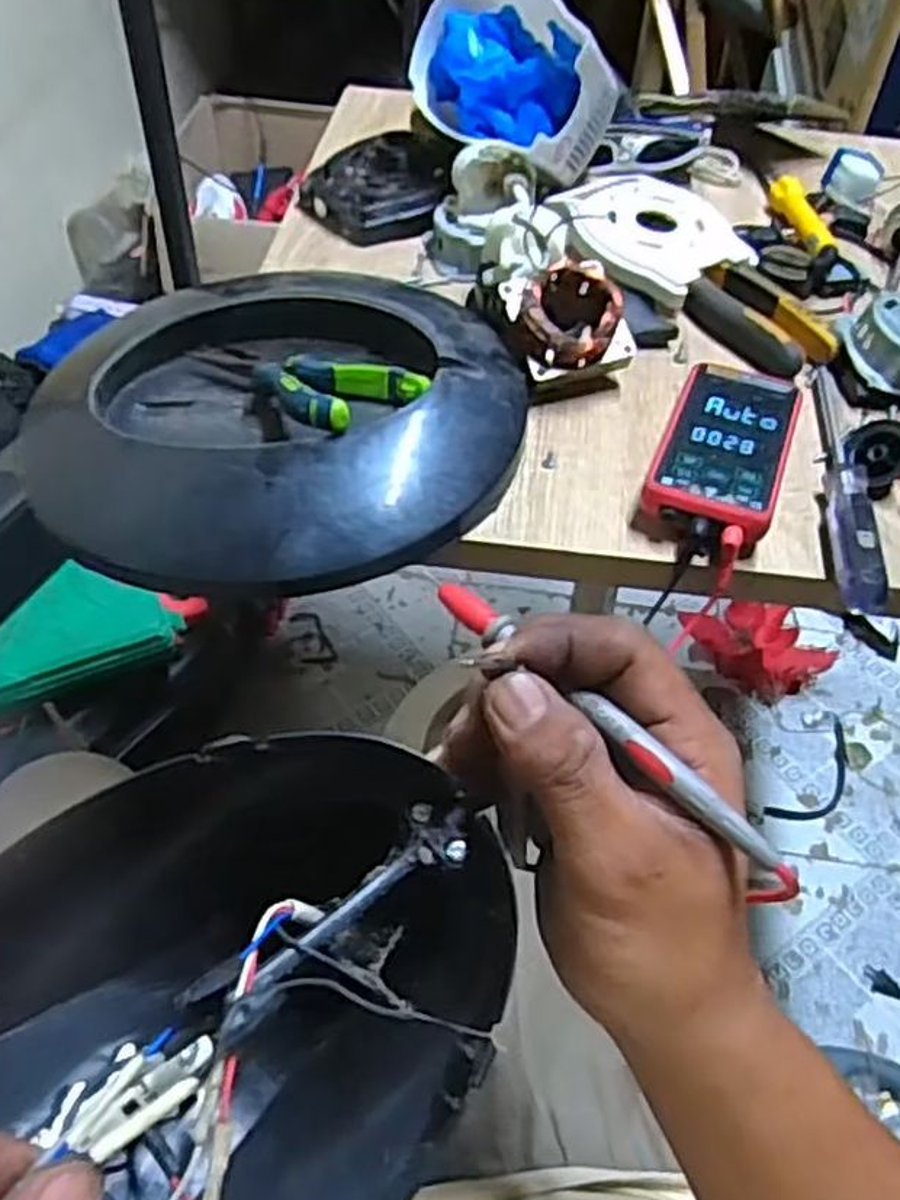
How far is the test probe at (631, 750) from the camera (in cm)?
29.2
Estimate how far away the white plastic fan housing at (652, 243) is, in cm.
72.9
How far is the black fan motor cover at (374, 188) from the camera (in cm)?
75.8
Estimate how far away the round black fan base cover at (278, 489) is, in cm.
59.0
